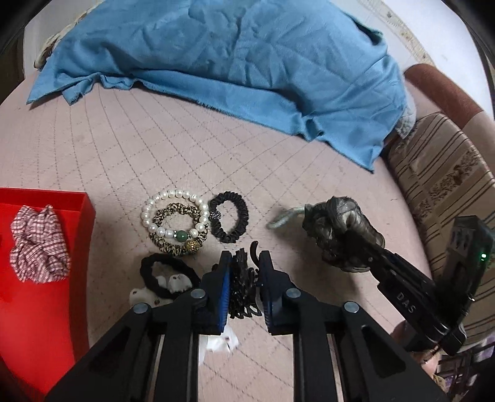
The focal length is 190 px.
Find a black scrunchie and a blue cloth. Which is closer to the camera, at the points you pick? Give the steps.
Black scrunchie: at (215, 226), depth ≈ 20.2 cm
Blue cloth: at (293, 67), depth ≈ 30.1 cm
Depths: 20.2 < 30.1
Closer: black scrunchie
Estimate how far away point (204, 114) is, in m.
0.304
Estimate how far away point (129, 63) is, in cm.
25.1
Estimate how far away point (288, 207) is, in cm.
25.8
